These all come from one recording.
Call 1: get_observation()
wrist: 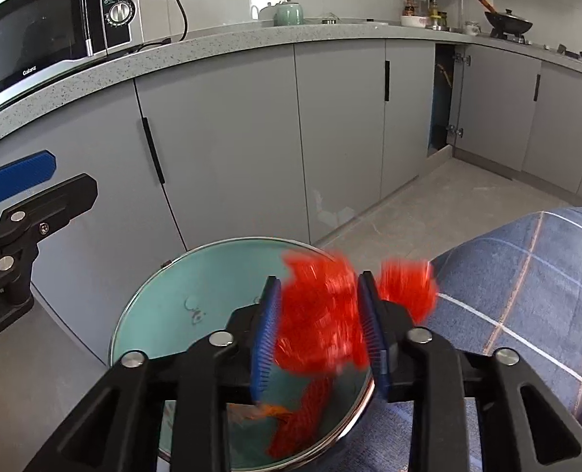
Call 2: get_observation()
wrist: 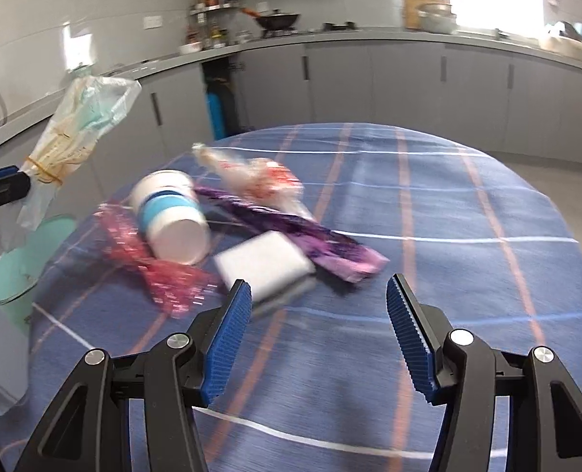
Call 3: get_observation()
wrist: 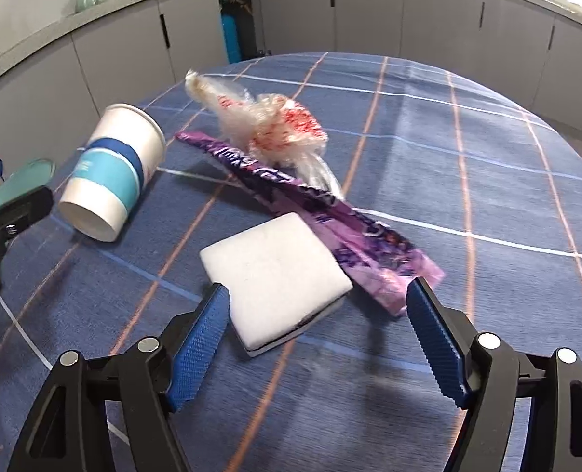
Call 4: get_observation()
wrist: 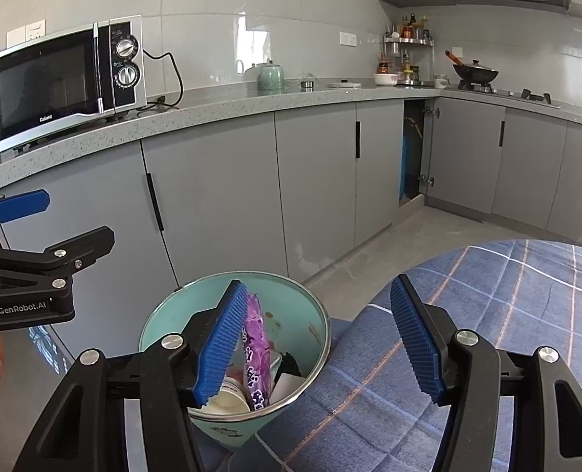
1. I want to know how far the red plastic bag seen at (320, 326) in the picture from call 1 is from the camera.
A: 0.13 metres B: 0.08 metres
A
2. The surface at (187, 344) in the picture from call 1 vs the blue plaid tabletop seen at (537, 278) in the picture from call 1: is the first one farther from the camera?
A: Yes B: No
A
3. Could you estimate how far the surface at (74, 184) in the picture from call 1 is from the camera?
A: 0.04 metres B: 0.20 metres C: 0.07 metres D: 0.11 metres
D
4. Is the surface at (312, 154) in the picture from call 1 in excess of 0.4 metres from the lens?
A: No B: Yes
B
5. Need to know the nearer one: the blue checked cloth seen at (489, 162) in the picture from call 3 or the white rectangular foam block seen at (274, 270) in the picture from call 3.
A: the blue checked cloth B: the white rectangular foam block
B
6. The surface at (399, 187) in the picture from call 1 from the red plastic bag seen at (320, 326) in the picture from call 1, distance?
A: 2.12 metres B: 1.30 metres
B
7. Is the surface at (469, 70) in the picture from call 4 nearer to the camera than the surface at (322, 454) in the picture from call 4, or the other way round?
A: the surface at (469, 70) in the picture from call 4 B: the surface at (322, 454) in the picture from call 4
B
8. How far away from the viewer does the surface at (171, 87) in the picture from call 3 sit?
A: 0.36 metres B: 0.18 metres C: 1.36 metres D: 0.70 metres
A
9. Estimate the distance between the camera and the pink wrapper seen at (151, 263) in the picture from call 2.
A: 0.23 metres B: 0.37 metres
A
